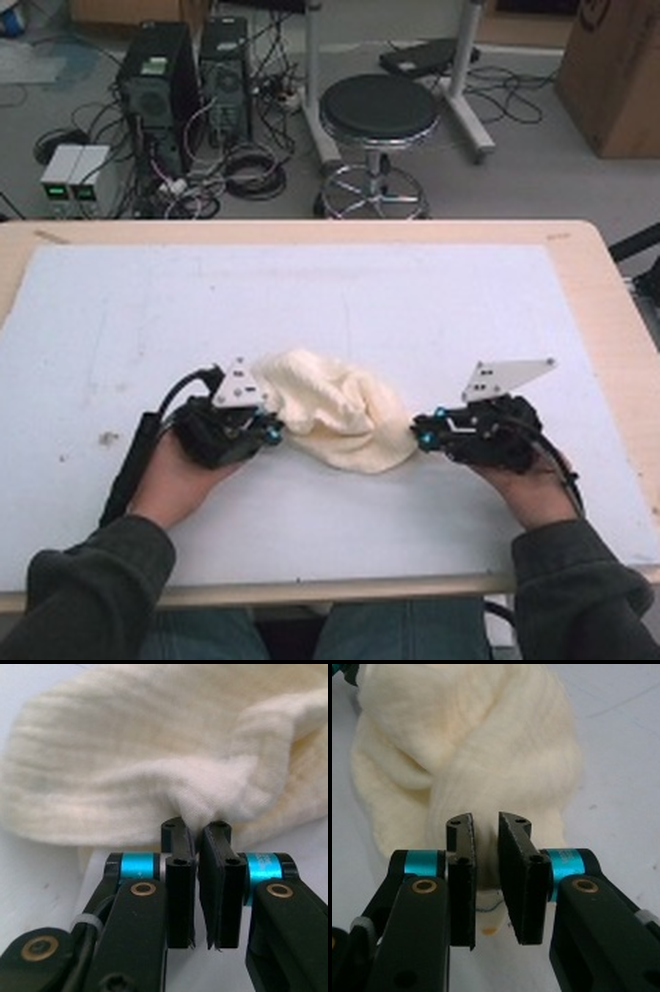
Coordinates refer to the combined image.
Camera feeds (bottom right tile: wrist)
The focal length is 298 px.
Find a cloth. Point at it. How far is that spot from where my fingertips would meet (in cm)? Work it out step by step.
Where the fingertips would meet: pixel (478, 844), depth ≈ 11.2 cm
Cloth: pixel (473, 746), depth ≈ 15.0 cm
Forward = object depth − fingertip depth = 15.0 − 11.2 = 3.8 cm
Right of the fingertips ≈ 0.1 cm
Down from the fingertips ≈ -4.7 cm
Distance = √(forward² + right² + down²) = √(3.8² + 0.1² + (-4.7)²) = 6.0 cm
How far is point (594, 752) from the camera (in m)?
0.187
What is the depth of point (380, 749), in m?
0.171
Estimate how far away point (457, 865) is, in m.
0.073
